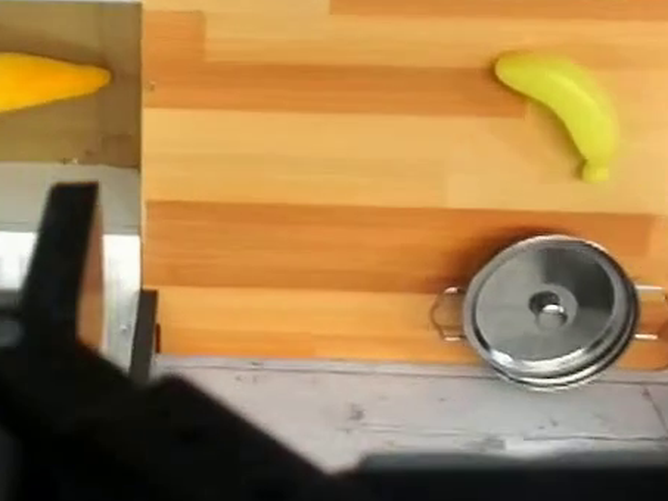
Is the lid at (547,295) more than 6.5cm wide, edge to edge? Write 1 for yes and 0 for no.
1

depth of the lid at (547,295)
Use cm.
66.1cm

